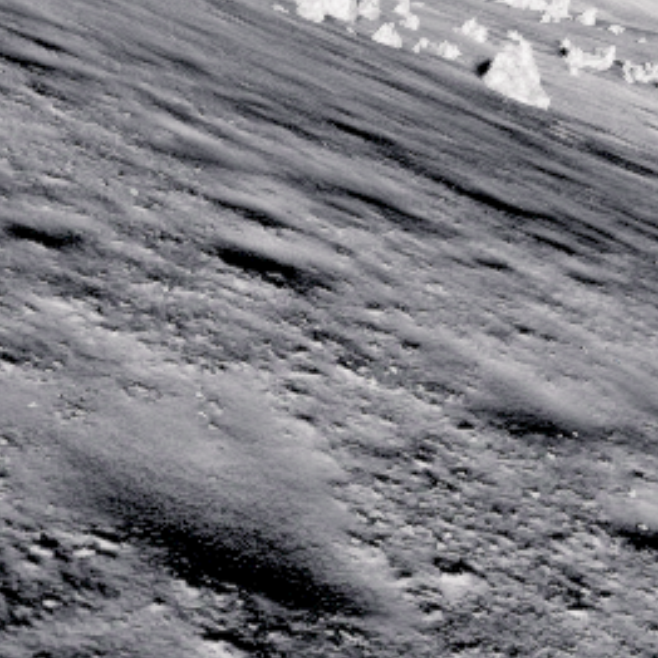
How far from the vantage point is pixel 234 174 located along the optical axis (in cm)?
746

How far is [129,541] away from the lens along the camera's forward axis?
2847mm

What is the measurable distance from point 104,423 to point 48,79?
5.62 m

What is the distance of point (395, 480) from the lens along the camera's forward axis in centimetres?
375

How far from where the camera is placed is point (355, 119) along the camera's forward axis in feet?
38.9

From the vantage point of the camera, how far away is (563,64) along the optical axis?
32756mm

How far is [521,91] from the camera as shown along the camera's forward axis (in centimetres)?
2159

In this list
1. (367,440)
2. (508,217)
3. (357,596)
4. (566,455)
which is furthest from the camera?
(508,217)

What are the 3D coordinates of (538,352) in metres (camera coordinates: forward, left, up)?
(5.96, -1.57, -0.21)

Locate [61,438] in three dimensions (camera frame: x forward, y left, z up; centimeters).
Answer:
(329, 106, -46)

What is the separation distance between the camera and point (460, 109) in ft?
54.8

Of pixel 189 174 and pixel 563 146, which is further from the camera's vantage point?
pixel 563 146

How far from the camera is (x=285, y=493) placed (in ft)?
11.1

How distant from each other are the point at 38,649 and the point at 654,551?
2984mm

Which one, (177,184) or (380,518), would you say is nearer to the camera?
(380,518)

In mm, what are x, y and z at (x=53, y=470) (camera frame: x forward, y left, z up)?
(3088, 1033, -557)

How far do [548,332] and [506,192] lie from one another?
4930 mm

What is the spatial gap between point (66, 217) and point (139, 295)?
3.33ft

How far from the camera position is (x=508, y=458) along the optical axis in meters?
4.30

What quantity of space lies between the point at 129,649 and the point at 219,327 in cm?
245

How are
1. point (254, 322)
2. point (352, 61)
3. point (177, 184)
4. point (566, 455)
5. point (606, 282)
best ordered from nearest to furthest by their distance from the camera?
1. point (566, 455)
2. point (254, 322)
3. point (177, 184)
4. point (606, 282)
5. point (352, 61)

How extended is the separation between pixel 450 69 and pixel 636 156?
17.9 feet

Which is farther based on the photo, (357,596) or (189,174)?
(189,174)
